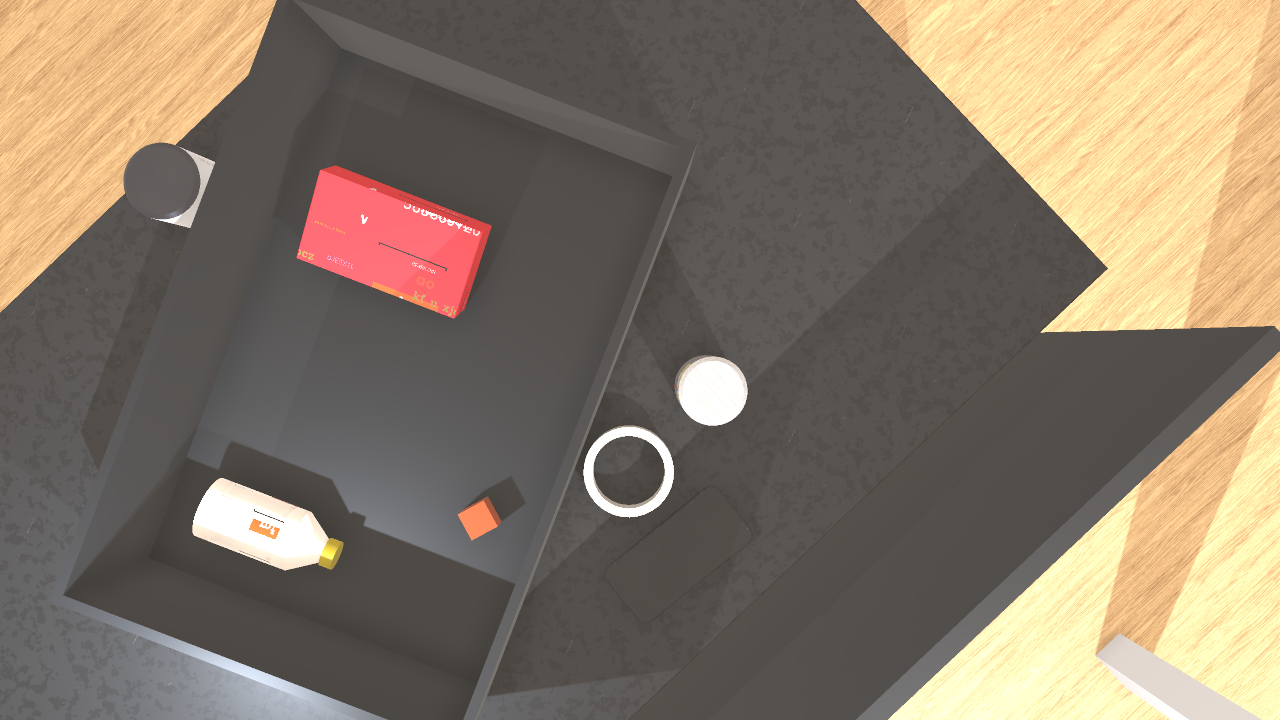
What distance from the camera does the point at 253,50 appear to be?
2070 millimetres

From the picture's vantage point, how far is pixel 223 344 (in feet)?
3.648

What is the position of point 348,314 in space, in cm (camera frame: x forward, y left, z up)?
(112.7, 31.0, 4.8)

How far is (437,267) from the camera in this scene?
3.528ft

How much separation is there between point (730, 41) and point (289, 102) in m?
0.456

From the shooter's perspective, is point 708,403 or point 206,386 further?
point 206,386

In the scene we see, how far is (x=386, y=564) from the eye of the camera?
44.54 inches

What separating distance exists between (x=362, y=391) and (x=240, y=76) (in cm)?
121.2

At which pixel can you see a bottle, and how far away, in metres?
[263, 527], 1.068 metres

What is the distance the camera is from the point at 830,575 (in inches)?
53.48

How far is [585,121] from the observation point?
1006 mm

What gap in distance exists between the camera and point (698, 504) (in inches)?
44.30

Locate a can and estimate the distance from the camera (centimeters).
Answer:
(167, 182), 101.8 centimeters

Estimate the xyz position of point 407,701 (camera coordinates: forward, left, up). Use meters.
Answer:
(1.022, 0.224, -0.329)

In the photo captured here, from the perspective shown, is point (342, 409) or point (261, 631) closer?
point (261, 631)

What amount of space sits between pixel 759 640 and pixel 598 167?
646 mm

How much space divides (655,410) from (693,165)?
0.264 metres

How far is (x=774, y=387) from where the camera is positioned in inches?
44.54
